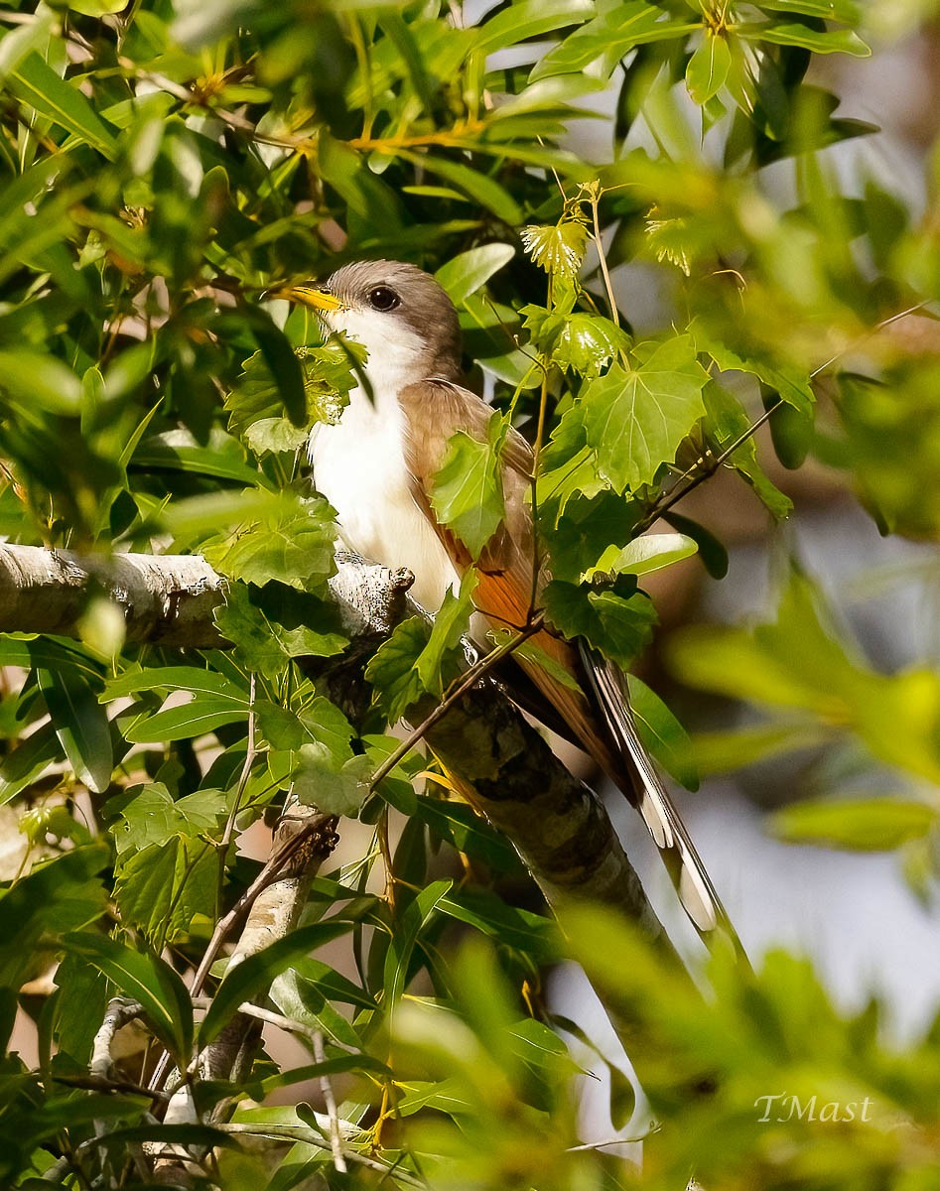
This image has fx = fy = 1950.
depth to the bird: 63 cm.
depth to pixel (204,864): 46 cm.
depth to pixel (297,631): 45 cm.
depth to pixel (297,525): 44 cm.
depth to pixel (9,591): 41 cm.
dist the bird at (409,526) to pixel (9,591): 24 cm.
